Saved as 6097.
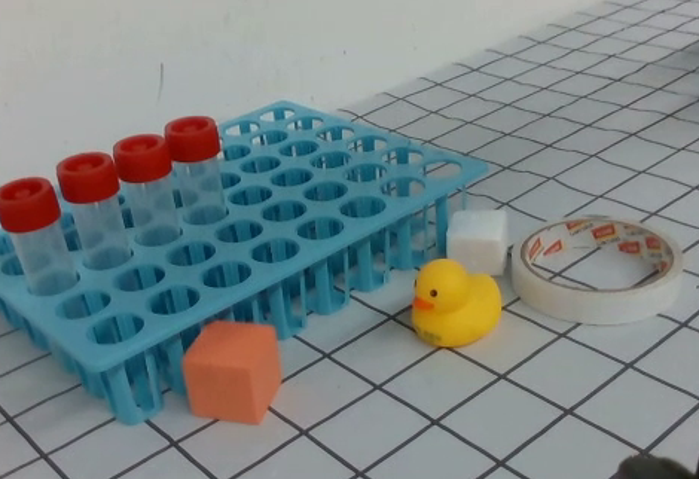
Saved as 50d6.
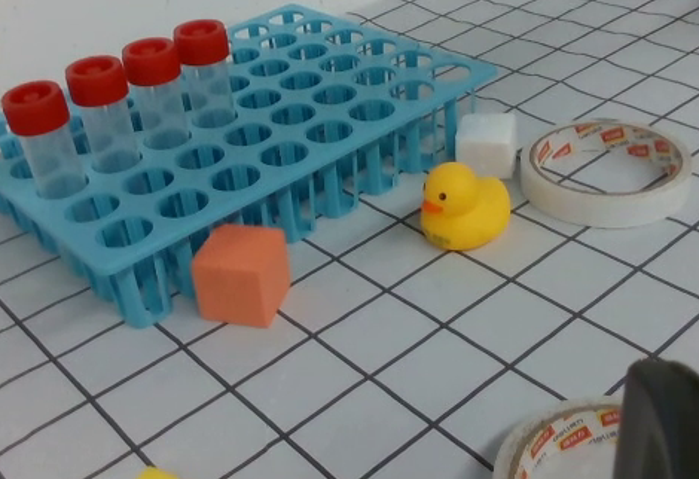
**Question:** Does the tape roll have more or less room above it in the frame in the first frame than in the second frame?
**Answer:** more

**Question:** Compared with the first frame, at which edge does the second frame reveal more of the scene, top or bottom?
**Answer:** bottom

